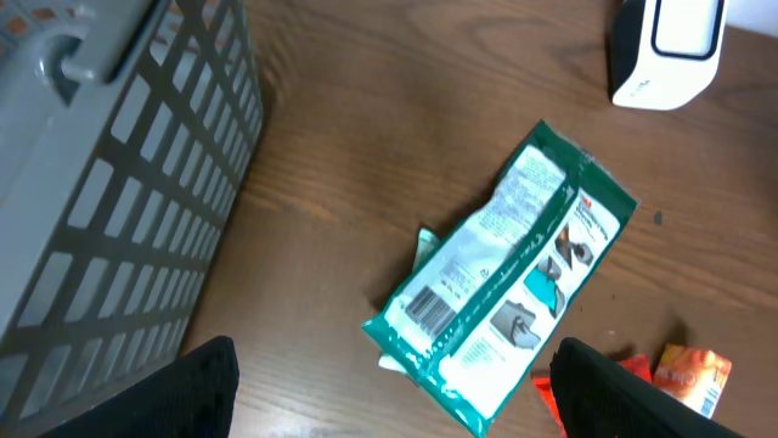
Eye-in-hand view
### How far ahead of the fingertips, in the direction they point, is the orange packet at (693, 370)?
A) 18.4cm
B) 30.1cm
A)

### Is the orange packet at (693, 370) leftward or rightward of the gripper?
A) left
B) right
B)

